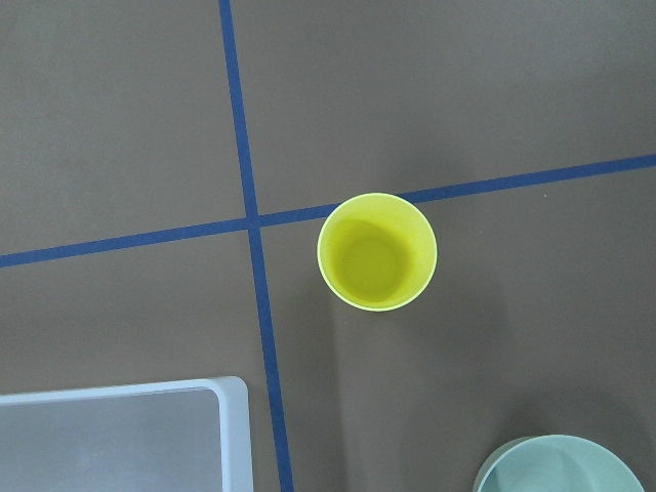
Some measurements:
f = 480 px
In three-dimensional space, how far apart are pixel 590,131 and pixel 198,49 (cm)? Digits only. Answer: 34.1
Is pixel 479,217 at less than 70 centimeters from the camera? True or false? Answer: True.
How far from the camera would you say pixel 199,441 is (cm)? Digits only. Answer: 36.9
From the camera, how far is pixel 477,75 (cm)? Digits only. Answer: 40.4
